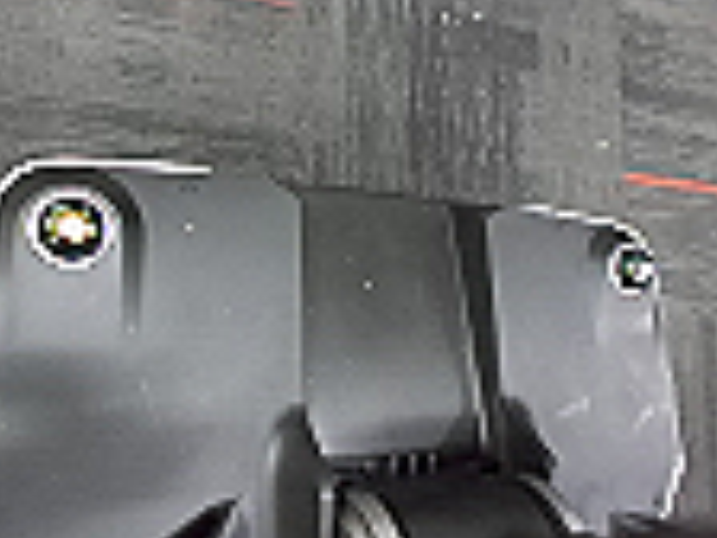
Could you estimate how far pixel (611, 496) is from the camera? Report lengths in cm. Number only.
56.1
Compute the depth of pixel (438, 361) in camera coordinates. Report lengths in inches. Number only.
21.4
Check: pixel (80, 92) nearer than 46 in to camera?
yes
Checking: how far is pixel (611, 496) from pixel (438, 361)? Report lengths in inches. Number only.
8.4
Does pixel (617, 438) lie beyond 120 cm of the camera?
no
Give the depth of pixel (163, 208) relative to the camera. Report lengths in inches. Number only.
16.7
